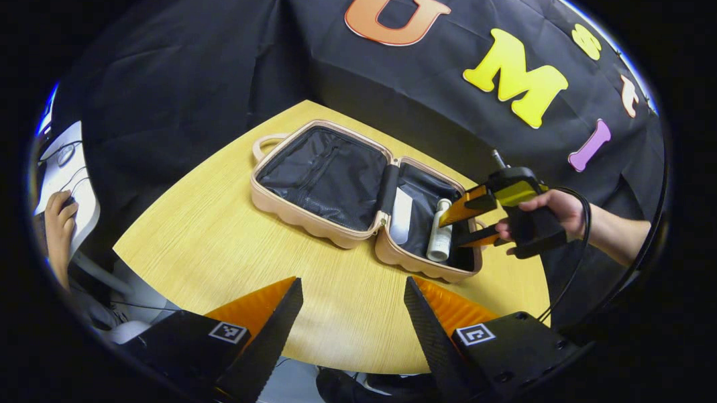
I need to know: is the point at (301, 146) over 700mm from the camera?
Nope
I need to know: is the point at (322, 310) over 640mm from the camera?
Nope
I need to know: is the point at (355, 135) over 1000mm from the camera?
Nope
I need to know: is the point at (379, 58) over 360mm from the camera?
Yep
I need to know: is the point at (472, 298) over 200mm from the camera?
Yep
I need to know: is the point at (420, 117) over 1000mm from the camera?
Nope
